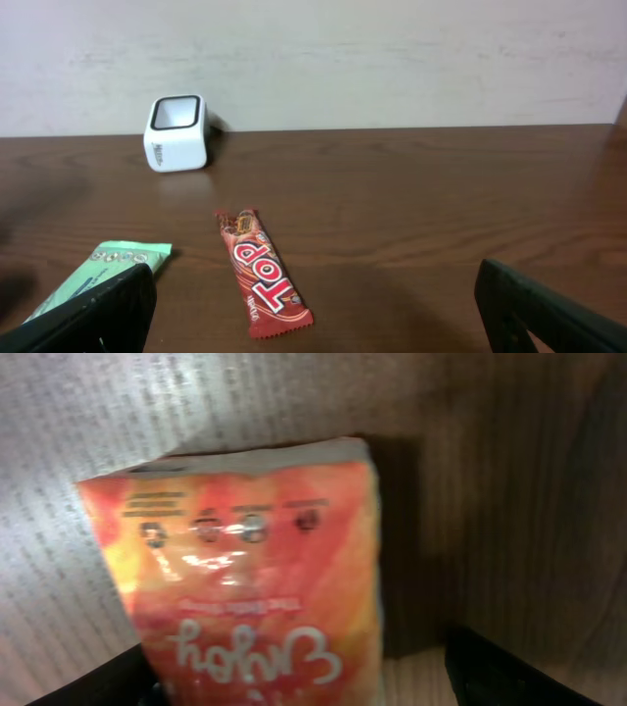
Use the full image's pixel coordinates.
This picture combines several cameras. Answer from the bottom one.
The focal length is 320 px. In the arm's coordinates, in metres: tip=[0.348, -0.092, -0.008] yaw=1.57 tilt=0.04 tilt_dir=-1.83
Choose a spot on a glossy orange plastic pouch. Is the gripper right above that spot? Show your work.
Glossy orange plastic pouch: at (245, 579)
Going straight down, the gripper lands at: (313, 631)
Gap right in the picture: about -0.011 m
Gap up in the picture: about 0.038 m
Picture right, in the arm's axes = (cos(yaw), sin(yaw)) = (cos(1.57), sin(1.57)) = (0.001, 1.000)
Picture up, in the arm's axes = (-sin(yaw), cos(yaw)) = (-1.000, 0.001)
Move = gap right * picture right + gap up * picture up = -0.011 * (0.001, 1.000) + 0.038 * (-1.000, 0.001) = (-0.038, -0.011) m
Target = tip + move = (0.348, -0.092) + (-0.038, -0.011) = (0.310, -0.103) m
Length of the move = sqrt((-0.038)^2 + (-0.011)^2) = 0.040 m
Lined up (within 0.02 m)? 0.040 >= 0.02, so no
